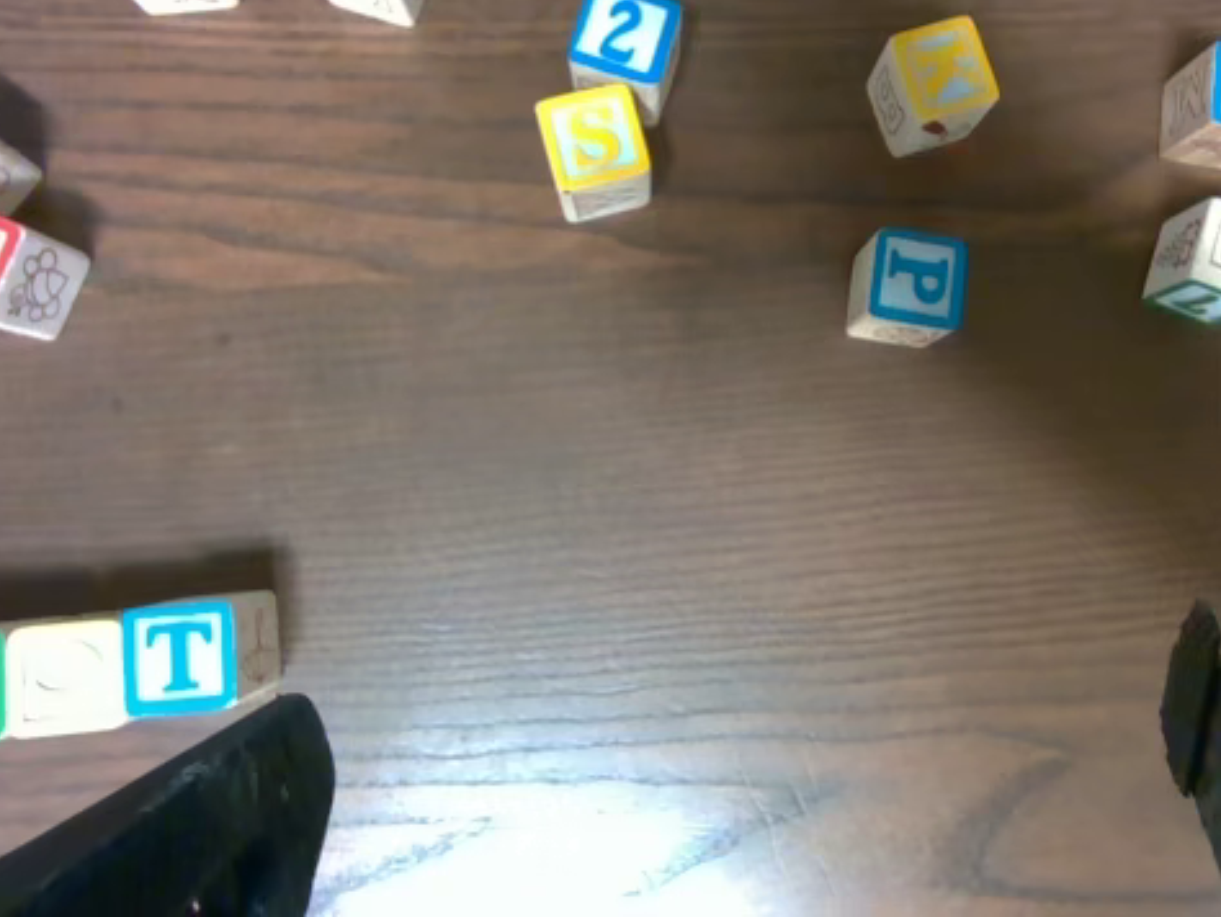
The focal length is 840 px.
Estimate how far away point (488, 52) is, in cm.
28.5
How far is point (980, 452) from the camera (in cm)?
29.4
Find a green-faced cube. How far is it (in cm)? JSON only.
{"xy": [1219, 251], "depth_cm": 27.6}
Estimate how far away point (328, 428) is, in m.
0.271
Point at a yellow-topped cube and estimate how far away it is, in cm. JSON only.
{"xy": [591, 119], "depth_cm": 25.6}
